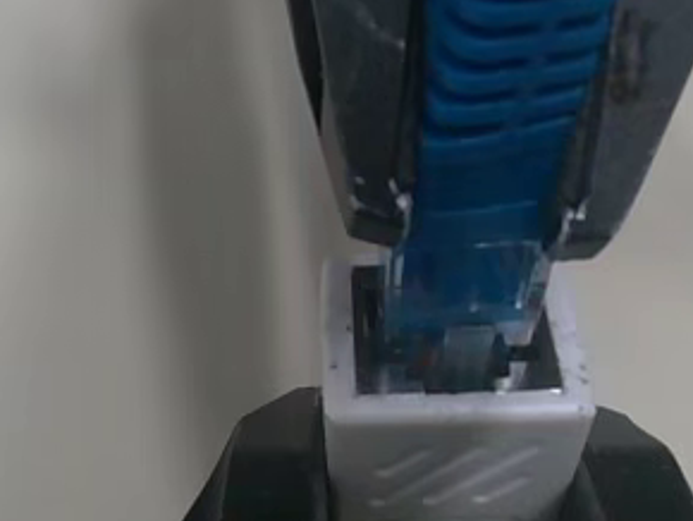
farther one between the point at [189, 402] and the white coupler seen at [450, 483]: point at [189, 402]
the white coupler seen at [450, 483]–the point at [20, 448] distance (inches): 2.2
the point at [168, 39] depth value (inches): 6.6
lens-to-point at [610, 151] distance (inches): 2.5
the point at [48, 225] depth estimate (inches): 5.2
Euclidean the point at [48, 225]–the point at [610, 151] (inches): 3.6
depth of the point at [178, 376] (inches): 4.6
